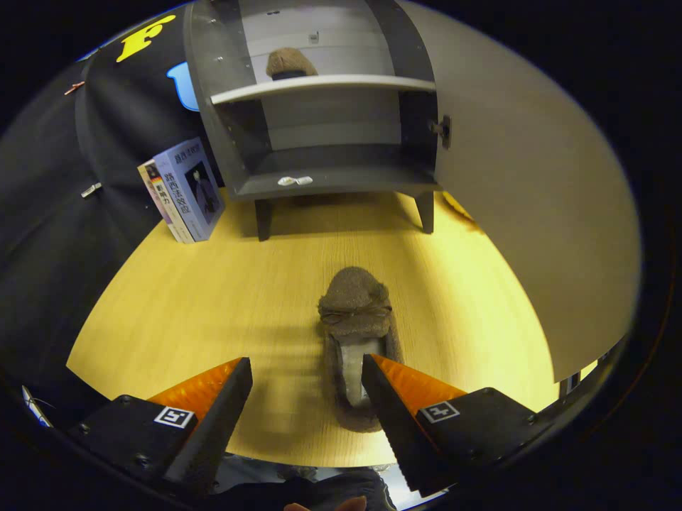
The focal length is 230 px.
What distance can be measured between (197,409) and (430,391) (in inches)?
4.31

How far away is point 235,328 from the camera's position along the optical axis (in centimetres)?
29.3

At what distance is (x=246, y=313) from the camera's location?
1.029 ft

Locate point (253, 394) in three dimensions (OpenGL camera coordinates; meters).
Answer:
(-0.097, -0.191, -0.215)

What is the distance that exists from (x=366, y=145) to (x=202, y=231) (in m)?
0.457

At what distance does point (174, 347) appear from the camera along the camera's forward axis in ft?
0.854

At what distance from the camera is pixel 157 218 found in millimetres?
693

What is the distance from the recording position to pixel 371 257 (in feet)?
1.282

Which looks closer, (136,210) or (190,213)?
(190,213)

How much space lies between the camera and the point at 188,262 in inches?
16.38

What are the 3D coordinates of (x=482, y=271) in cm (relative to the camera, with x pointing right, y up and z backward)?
(24.3, -2.8, -34.6)

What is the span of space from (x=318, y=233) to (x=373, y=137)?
13.13 inches

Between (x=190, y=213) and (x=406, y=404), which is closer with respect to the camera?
(x=406, y=404)

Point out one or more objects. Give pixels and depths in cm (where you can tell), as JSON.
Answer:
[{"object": "wooden table", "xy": [201, 305], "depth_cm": 32.6}, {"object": "dark shoe cabinet", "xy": [315, 106], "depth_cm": 45.8}, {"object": "brown fuzzy slipper", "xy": [354, 333]}]

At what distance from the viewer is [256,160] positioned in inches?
17.27

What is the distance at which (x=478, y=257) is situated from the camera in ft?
1.218

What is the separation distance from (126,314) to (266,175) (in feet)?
1.428

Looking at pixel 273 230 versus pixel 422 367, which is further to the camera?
pixel 273 230
